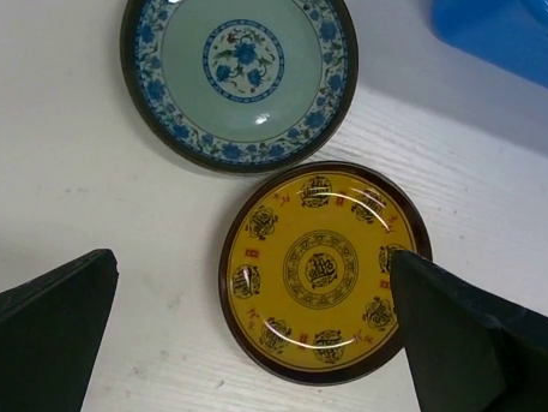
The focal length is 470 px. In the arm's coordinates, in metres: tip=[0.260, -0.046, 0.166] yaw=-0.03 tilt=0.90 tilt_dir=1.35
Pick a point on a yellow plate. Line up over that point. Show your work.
Yellow plate: pixel (311, 244)
Going straight down, the gripper lands at: (210, 231)
Gap right in the picture ≈ 0.067 m
Gap up in the picture ≈ -0.010 m
Picture right, in the arm's axes = (cos(yaw), sin(yaw)) = (cos(-0.03), sin(-0.03)) = (1.000, -0.030)
Picture up, in the arm's axes = (-sin(yaw), cos(yaw)) = (0.030, 1.000)
Move = gap right * picture right + gap up * picture up = 0.067 * (1.000, -0.030) + (-0.010) * (0.030, 1.000) = (0.067, -0.012) m
Goal = tip + move = (0.260, -0.046) + (0.067, -0.012) = (0.327, -0.058) m
Distance to move = sqrt(0.067^2 + (-0.012)^2) = 0.068 m
Lined up to begin with (within 0.02 m)? 0.068 >= 0.02, so no
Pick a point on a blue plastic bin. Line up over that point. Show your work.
Blue plastic bin: pixel (503, 9)
Going straight down, the gripper lands at: (210, 231)
Gap right in the picture ≈ 0.148 m
Gap up in the picture ≈ 0.122 m
Picture right, in the arm's axes = (cos(yaw), sin(yaw)) = (cos(-0.03), sin(-0.03)) = (1.000, -0.030)
Picture up, in the arm's axes = (-sin(yaw), cos(yaw)) = (0.030, 1.000)
Move = gap right * picture right + gap up * picture up = 0.148 * (1.000, -0.030) + 0.122 * (0.030, 1.000) = (0.152, 0.118) m
Goal = tip + move = (0.260, -0.046) + (0.152, 0.118) = (0.412, 0.072) m
Distance to move = sqrt(0.152^2 + 0.118^2) = 0.192 m
Lined up to begin with (within 0.02 m)? 0.192 >= 0.02, so no
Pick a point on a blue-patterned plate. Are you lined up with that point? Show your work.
Blue-patterned plate: pixel (239, 42)
Going straight down, the gripper lands at: (210, 231)
Gap right in the picture ≈ 0.017 m
Gap up in the picture ≈ 0.121 m
Picture right, in the arm's axes = (cos(yaw), sin(yaw)) = (cos(-0.03), sin(-0.03)) = (1.000, -0.030)
Picture up, in the arm's axes = (-sin(yaw), cos(yaw)) = (0.030, 1.000)
Move = gap right * picture right + gap up * picture up = 0.017 * (1.000, -0.030) + 0.121 * (0.030, 1.000) = (0.021, 0.120) m
Goal = tip + move = (0.260, -0.046) + (0.021, 0.120) = (0.281, 0.074) m
Distance to move = sqrt(0.021^2 + 0.120^2) = 0.122 m
Lined up (within 0.02 m)? 0.122 >= 0.02, so no
